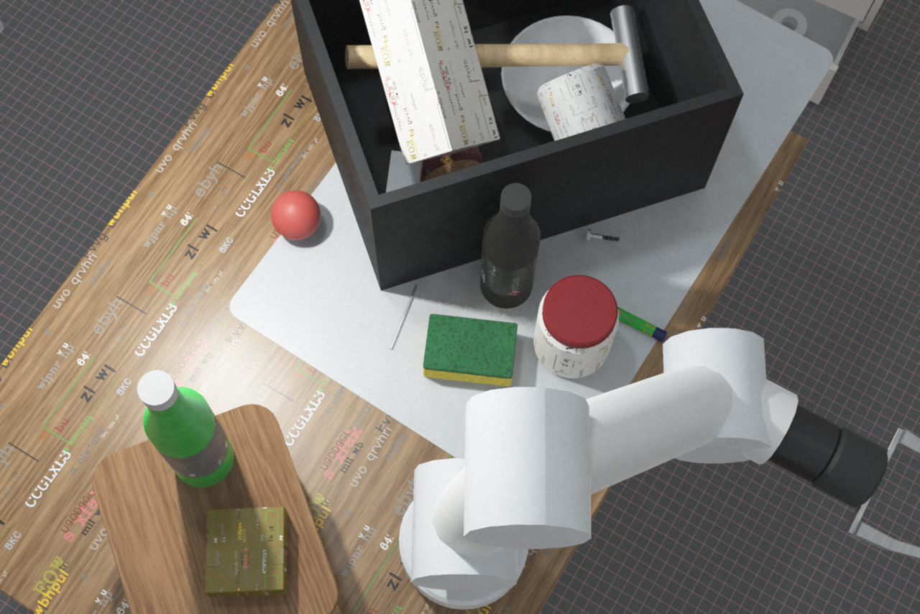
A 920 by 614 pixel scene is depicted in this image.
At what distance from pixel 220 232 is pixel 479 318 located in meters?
0.32

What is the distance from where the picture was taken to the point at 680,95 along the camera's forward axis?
4.978ft

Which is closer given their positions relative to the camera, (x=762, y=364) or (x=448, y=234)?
(x=762, y=364)

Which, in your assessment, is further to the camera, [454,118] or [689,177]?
[689,177]

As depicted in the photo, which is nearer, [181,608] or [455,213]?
[181,608]

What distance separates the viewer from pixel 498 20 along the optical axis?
1.64 metres

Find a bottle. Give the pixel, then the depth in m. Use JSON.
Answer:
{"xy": [509, 250], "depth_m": 1.373}

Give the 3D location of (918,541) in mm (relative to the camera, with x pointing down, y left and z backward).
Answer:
(384, -750, -2190)

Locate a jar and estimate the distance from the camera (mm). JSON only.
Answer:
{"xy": [576, 326], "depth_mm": 1391}

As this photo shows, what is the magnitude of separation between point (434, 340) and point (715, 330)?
31.5 cm

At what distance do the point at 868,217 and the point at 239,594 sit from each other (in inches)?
60.56

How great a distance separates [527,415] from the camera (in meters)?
1.07

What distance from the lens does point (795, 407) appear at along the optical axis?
1320mm

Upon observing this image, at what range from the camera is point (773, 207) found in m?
2.40

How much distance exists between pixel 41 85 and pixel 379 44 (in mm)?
1288

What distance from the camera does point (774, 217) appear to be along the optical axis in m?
2.39

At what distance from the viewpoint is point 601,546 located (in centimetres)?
218.3

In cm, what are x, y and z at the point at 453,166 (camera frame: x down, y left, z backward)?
(-15.6, 0.8, -148.6)

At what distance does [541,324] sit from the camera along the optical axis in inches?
55.57
